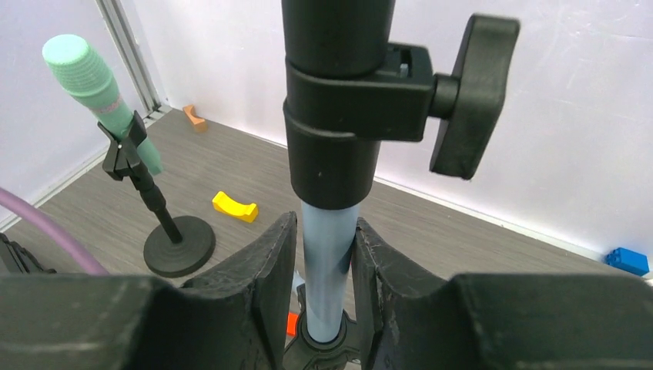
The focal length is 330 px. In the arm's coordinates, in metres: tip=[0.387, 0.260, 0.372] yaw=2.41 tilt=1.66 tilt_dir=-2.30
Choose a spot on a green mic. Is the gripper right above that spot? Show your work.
Green mic: pixel (78, 65)
Spot straight below the gripper: below the picture
Gap right in the picture ≈ -0.219 m
Gap up in the picture ≈ 0.185 m
Picture right, in the arm's axes = (cos(yaw), sin(yaw)) = (cos(2.41), sin(2.41)) = (-0.744, 0.668)
Picture up, in the arm's axes = (-sin(yaw), cos(yaw)) = (-0.668, -0.744)
Move = gap right × picture right + gap up × picture up = -0.219 × (-0.744, 0.668) + 0.185 × (-0.668, -0.744) = (0.039, -0.284) m
New position = tip + move = (0.387, 0.260) + (0.039, -0.284) = (0.426, -0.024) m
Length of the move = √(0.039² + (-0.284)²) = 0.287 m
Lined up (within 0.02 m)? 0.287 ≥ 0.02, so no
